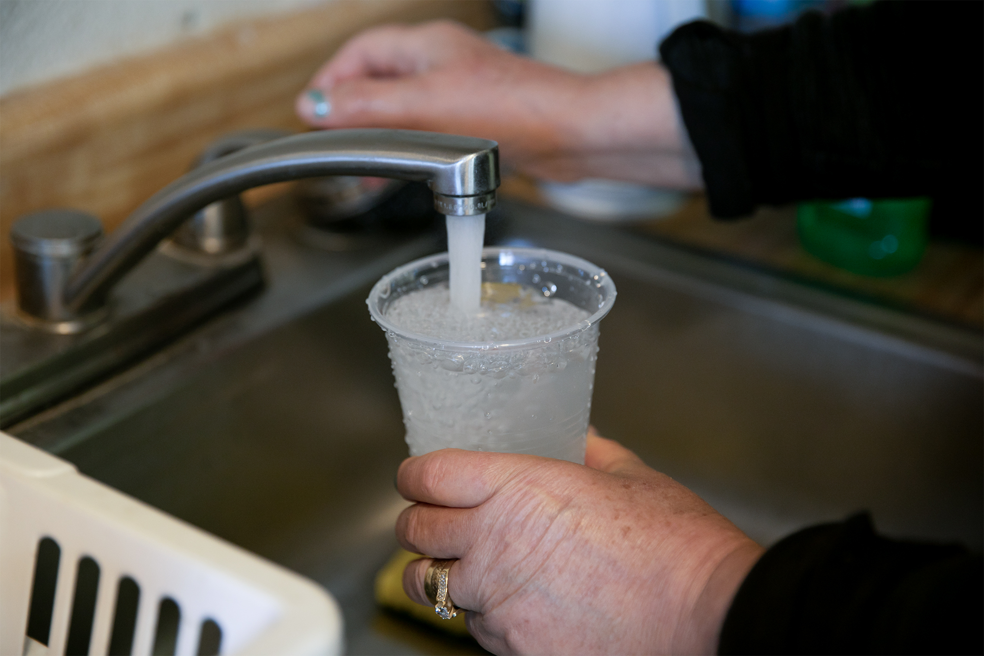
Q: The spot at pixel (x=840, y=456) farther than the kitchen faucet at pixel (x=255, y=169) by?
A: 8 inches.
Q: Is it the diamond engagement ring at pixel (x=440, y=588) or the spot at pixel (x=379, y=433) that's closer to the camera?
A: The diamond engagement ring at pixel (x=440, y=588).
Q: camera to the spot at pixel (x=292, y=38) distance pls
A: 32 inches.
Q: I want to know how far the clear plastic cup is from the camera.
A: 19 inches.
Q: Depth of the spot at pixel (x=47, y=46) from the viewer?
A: 28 inches.
